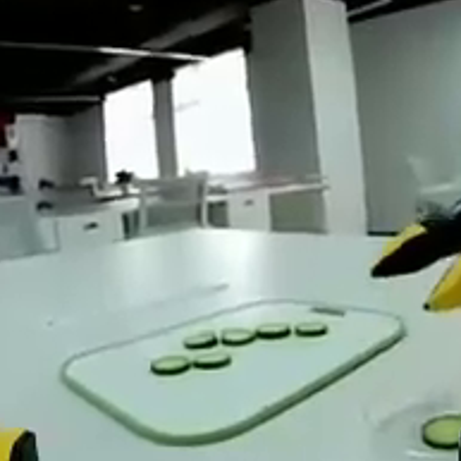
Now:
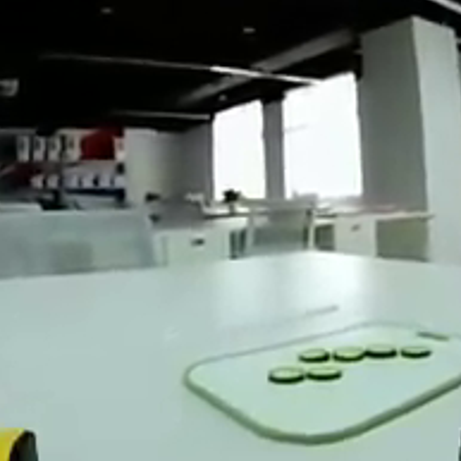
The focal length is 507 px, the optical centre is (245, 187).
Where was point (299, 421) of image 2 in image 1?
[184, 417]
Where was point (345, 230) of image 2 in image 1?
[238, 206]
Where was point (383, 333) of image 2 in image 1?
[275, 311]
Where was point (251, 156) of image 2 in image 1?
[143, 136]
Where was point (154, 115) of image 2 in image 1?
[44, 100]
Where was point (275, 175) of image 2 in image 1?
[167, 154]
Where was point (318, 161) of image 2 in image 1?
[210, 138]
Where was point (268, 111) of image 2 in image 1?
[158, 90]
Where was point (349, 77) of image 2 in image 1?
[239, 53]
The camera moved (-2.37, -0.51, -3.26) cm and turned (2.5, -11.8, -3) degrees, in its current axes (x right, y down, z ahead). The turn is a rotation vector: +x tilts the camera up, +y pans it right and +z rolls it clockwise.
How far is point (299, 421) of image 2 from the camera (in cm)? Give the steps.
Match in image 1: (184, 417)
Lens distortion: too large to triangulate
Depth by eye ~ 34.0 cm
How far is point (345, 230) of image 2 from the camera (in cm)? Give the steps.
Match in image 1: (238, 206)
Lens distortion: small
Without the rotation = (238, 206) rotated by (-2.5, 11.8, 3) degrees = (342, 231)
Parallax in x = 342 - 345 = -3 px, too small to triangulate
Depth by eye ~ 340.7 cm
